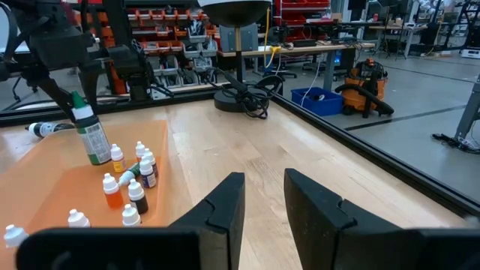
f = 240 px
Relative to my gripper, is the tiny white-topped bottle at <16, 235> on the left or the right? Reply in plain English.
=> Relative to the end effector, the tiny white-topped bottle at <16, 235> falls on the left.
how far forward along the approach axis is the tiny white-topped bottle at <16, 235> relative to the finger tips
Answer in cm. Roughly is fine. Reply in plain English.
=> Along where the gripper points, the separation between its tips and the tiny white-topped bottle at <16, 235> is 9 centimetres.
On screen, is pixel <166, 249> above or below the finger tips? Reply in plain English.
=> In the photo, pixel <166, 249> is below the finger tips.
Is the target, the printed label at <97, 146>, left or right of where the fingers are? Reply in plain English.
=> Measured against the claw, the printed label at <97, 146> lies left.
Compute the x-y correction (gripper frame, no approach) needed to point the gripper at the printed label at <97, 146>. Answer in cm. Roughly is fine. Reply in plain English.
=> In the end effector's frame, pointing the fingers straight at the printed label at <97, 146> calls for a shift of 23 centimetres left and 9 centimetres down.
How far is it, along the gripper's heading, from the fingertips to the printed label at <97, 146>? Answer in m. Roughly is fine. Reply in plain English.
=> Depth-wise, along the approach, the printed label at <97, 146> lies in front of the fingers by 0.25 metres.
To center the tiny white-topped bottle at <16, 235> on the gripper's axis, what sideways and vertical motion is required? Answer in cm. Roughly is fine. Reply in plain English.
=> The sideways and vertical offset from the gripper's axis to the tiny white-topped bottle at <16, 235> is 23 centimetres left and 12 centimetres down.
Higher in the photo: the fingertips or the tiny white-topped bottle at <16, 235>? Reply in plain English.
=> The fingertips are higher in the photo.
